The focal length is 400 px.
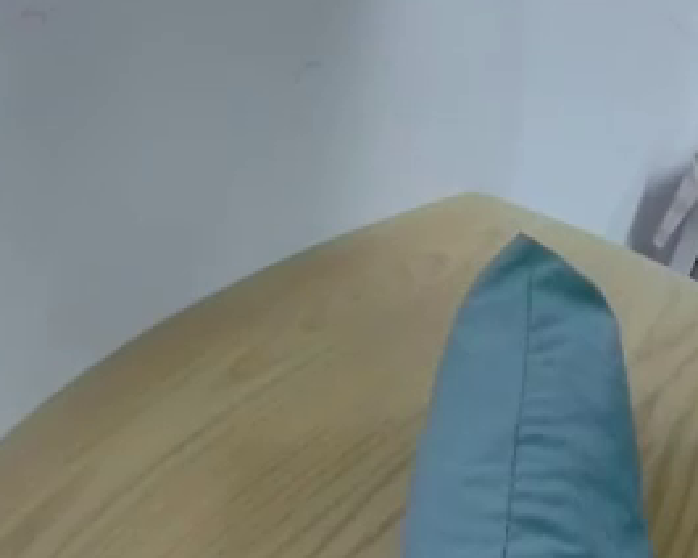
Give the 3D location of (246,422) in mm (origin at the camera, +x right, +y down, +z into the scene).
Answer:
(-55, 68, 203)

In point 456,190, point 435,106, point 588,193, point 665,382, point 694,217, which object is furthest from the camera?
point 694,217

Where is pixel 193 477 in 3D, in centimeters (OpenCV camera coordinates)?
(-7.8, 8.5, 18.0)

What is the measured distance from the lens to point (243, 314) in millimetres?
290

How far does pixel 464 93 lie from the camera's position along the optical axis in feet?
1.253

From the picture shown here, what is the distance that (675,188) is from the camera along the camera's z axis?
0.809 metres

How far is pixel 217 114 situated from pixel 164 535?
23.5cm

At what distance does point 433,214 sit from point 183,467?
0.989 feet

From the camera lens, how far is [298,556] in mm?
134

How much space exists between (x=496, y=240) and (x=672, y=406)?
21.2cm

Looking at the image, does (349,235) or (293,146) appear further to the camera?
(349,235)

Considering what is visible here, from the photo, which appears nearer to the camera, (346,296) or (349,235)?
(346,296)

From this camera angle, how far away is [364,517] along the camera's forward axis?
0.466 feet

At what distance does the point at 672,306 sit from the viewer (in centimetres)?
23.2

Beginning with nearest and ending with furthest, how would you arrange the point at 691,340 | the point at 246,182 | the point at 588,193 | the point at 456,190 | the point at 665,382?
the point at 665,382
the point at 691,340
the point at 246,182
the point at 456,190
the point at 588,193

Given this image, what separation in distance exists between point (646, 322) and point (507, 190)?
0.934 feet

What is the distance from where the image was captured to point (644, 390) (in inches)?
6.58

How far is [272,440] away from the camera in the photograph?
18.8cm

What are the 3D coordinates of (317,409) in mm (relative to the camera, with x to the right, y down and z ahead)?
(-18, 62, 200)

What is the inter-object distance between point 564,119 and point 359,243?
1.106 ft

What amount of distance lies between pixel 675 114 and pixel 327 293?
0.840 metres

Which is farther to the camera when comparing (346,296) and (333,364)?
(346,296)

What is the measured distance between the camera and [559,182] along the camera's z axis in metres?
0.533
